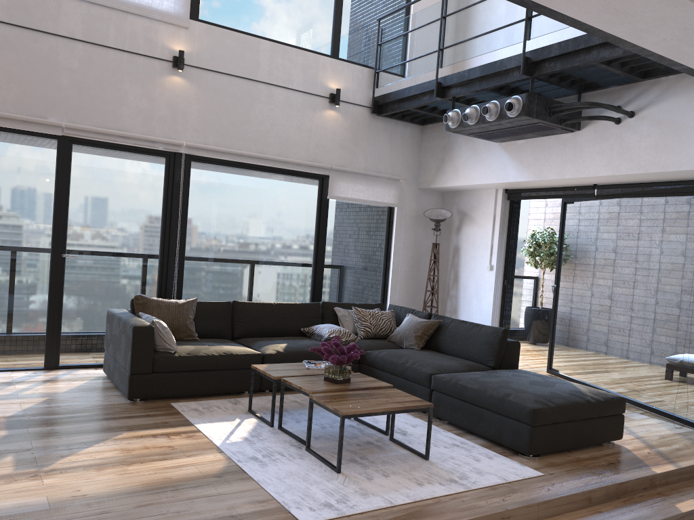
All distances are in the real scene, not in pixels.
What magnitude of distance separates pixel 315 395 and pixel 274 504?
0.86 m

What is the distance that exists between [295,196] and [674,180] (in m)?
3.60

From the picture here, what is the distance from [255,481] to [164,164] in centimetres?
354

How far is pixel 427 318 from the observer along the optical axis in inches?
232

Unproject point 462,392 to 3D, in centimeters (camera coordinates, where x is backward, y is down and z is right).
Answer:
(-435, 89, 84)

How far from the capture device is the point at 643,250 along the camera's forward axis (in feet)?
18.8

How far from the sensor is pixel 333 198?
6616mm

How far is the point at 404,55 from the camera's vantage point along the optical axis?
636cm

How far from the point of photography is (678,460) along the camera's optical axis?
4089 mm

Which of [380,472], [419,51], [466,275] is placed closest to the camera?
[380,472]

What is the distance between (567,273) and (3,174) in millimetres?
5729

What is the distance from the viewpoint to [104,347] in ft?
18.2

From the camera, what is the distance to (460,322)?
5529 millimetres

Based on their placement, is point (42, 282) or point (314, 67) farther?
point (314, 67)

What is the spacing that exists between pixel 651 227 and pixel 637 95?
1.37m

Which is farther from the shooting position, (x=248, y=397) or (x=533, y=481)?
(x=248, y=397)

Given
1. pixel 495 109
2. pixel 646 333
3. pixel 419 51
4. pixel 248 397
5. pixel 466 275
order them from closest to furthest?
pixel 248 397 < pixel 495 109 < pixel 646 333 < pixel 419 51 < pixel 466 275

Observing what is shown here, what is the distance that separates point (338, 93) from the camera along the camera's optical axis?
21.1 ft

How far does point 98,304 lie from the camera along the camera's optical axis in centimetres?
549

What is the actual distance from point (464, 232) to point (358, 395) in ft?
12.5

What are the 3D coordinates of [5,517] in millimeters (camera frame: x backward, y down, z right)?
(-2578, 1067, -1467)

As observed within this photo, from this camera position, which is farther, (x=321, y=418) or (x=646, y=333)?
(x=646, y=333)

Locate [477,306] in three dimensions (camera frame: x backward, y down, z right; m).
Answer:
(-6.87, 0.43, 1.49)
